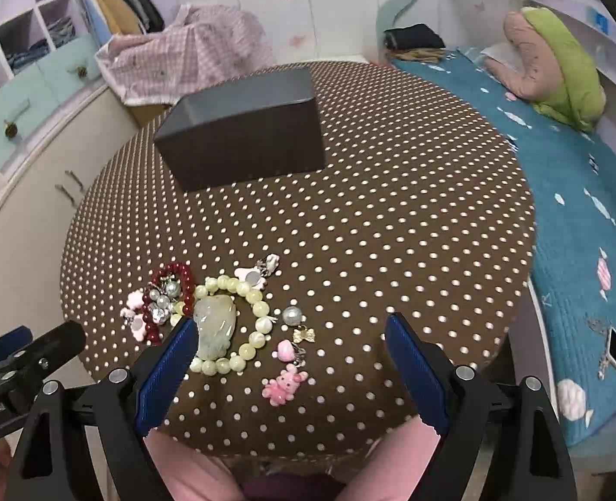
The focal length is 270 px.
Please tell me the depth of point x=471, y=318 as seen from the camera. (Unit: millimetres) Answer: around 137 millimetres
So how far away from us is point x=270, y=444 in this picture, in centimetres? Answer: around 11.5 centimetres
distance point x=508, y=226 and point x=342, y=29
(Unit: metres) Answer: around 1.641 metres
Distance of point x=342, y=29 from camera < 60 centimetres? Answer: no
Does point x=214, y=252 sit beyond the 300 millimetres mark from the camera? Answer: no
